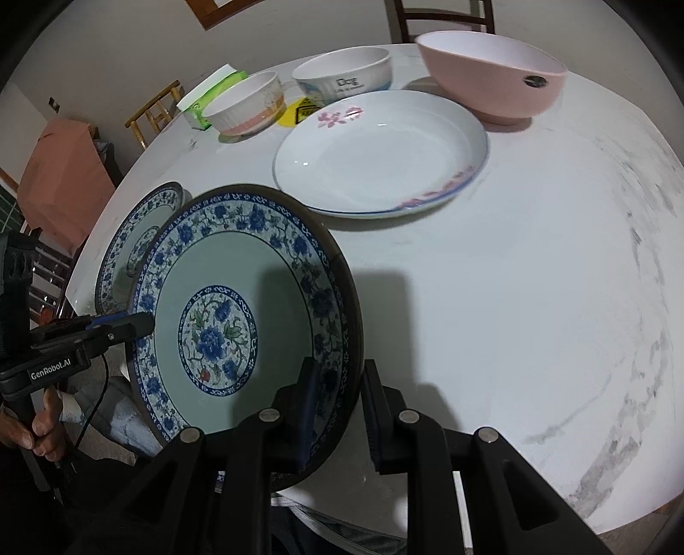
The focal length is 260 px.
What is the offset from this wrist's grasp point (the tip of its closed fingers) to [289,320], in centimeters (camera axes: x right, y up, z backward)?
(-2.6, 2.3, -0.8)

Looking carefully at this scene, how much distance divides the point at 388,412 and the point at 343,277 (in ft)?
0.199

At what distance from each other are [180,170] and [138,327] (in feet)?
0.976

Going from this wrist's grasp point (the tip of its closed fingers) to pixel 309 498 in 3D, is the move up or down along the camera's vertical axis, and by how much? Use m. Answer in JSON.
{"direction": "down", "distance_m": 0.081}

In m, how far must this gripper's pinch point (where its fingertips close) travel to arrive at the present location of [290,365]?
0.026

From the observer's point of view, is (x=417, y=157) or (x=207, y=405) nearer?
(x=207, y=405)

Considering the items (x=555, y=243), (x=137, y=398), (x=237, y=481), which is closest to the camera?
(x=237, y=481)

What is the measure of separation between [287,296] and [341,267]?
0.124 ft

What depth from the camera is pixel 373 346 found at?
142 mm

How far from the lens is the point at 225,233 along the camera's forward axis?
0.496 ft

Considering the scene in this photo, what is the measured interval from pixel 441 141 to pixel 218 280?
0.204 m

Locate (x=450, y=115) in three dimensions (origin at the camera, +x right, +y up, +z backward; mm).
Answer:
(97, 155, -171)

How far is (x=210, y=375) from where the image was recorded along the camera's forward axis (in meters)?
0.152

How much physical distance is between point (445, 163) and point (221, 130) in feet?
0.896

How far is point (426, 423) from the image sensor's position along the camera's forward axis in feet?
0.234

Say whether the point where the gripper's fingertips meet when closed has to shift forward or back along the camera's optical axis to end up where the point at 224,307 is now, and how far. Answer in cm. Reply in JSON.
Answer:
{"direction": "forward", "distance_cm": 2.5}

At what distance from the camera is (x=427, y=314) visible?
14.2cm

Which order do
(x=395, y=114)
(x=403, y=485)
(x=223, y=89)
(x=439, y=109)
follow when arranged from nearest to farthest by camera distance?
(x=403, y=485) < (x=439, y=109) < (x=395, y=114) < (x=223, y=89)

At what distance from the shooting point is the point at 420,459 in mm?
57

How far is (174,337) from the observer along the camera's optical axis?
0.164 meters

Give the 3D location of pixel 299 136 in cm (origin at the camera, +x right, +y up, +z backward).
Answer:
(-3.5, 14.7, -20.8)

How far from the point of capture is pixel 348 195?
0.616 feet

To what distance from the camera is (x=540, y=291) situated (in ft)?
0.408

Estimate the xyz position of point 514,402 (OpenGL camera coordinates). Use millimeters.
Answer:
(94, -57, -108)

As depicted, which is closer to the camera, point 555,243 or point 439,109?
point 555,243

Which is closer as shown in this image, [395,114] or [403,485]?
[403,485]

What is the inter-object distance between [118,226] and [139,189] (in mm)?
90
